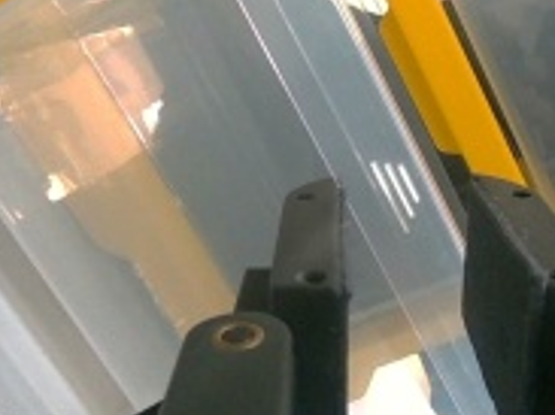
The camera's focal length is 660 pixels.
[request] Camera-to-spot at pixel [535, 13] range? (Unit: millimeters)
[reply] 160 millimetres
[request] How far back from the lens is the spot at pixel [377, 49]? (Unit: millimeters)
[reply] 171 millimetres
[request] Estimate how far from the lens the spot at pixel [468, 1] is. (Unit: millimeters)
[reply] 162 millimetres
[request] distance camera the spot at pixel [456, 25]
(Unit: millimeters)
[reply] 165 millimetres
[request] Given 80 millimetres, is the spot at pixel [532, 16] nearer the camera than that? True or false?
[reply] False
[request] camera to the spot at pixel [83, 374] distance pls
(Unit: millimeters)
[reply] 178 millimetres
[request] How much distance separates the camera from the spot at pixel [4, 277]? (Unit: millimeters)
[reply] 170 millimetres
